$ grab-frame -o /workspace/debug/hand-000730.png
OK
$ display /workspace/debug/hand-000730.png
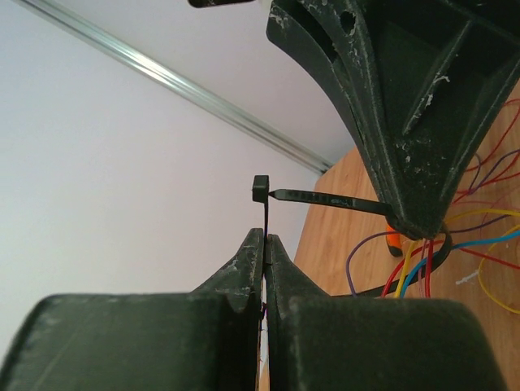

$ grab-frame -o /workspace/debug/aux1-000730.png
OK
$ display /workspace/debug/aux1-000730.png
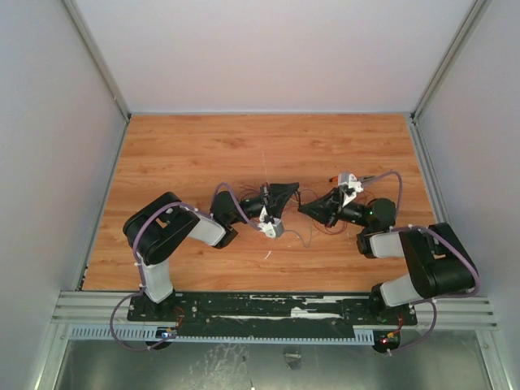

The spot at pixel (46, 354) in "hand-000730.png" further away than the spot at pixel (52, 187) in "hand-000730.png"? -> No.
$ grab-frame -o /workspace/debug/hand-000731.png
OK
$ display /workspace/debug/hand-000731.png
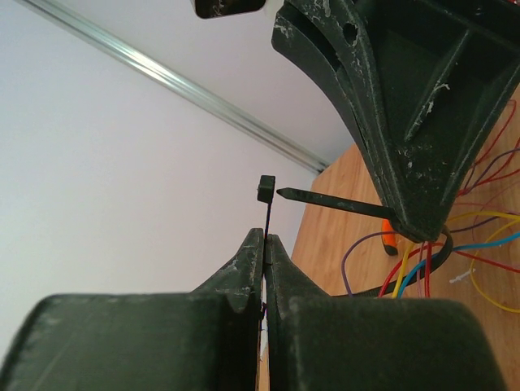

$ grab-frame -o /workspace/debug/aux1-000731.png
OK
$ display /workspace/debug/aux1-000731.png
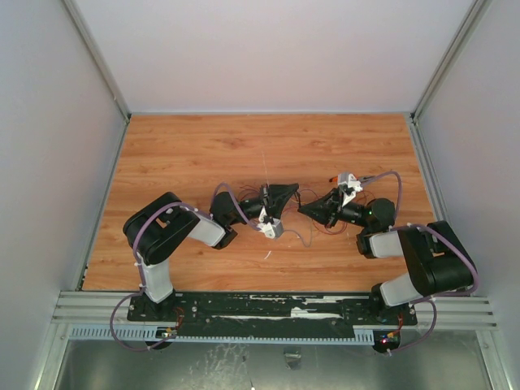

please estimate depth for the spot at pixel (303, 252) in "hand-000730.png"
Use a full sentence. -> The spot at pixel (303, 252) in "hand-000730.png" has a depth from the camera of 65.7 centimeters.
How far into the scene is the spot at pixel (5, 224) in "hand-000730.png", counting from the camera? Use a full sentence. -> The distance between the lens and the spot at pixel (5, 224) in "hand-000730.png" is 53.3 centimeters.
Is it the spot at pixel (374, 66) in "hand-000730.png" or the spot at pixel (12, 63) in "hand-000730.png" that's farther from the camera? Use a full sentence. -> Of the spot at pixel (374, 66) in "hand-000730.png" and the spot at pixel (12, 63) in "hand-000730.png", the more distant from the viewpoint is the spot at pixel (12, 63) in "hand-000730.png".
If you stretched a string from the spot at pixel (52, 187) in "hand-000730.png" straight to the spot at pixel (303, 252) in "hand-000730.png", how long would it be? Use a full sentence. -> The vector from the spot at pixel (52, 187) in "hand-000730.png" to the spot at pixel (303, 252) in "hand-000730.png" has a length of 50.0 centimeters.
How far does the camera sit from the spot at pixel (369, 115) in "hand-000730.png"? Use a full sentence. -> Seen from the camera, the spot at pixel (369, 115) in "hand-000730.png" lies at a depth of 11.4 centimeters.
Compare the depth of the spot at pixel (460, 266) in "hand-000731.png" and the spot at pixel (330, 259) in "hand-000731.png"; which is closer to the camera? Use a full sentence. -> Between the spot at pixel (460, 266) in "hand-000731.png" and the spot at pixel (330, 259) in "hand-000731.png", the one more in the foreground is the spot at pixel (460, 266) in "hand-000731.png".
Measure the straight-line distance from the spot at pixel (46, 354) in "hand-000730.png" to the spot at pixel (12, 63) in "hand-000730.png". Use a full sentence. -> The spot at pixel (46, 354) in "hand-000730.png" and the spot at pixel (12, 63) in "hand-000730.png" sit about 86.8 centimeters from each other.
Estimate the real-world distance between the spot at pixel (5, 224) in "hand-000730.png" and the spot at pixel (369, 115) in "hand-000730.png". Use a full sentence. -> The Euclidean distance from the spot at pixel (5, 224) in "hand-000730.png" to the spot at pixel (369, 115) in "hand-000730.png" measures 64.1 centimeters.
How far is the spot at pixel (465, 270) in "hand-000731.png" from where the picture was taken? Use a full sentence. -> Seen from the camera, the spot at pixel (465, 270) in "hand-000731.png" lies at a depth of 27.7 centimeters.
